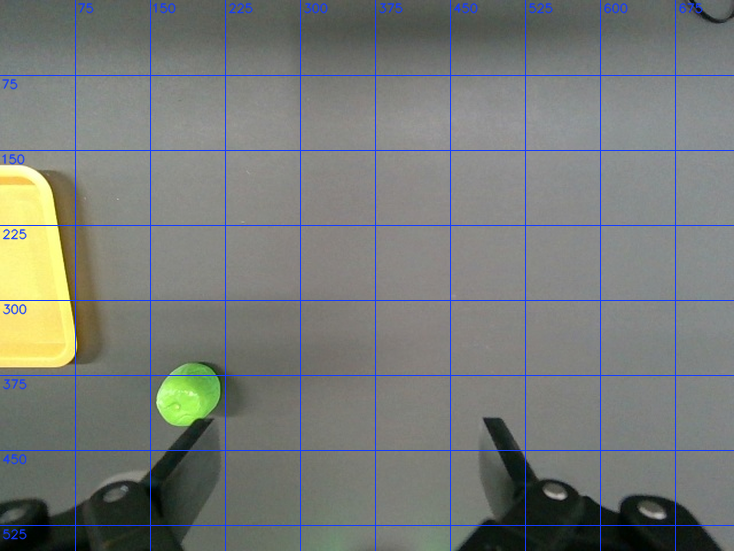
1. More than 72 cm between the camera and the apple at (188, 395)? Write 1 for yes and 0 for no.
0
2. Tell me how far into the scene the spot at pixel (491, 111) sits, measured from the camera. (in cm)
53.9 cm
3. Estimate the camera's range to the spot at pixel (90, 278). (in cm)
59.7 cm
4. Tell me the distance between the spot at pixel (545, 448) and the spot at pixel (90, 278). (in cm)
68.2 cm
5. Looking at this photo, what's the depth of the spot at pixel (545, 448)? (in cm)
64.0 cm
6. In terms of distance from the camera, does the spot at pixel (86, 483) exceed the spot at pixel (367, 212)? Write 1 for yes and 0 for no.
1
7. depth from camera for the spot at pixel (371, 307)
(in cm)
59.8 cm
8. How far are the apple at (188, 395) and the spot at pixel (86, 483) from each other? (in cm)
27.7 cm
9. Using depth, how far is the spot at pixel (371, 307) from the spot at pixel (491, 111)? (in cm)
28.9 cm
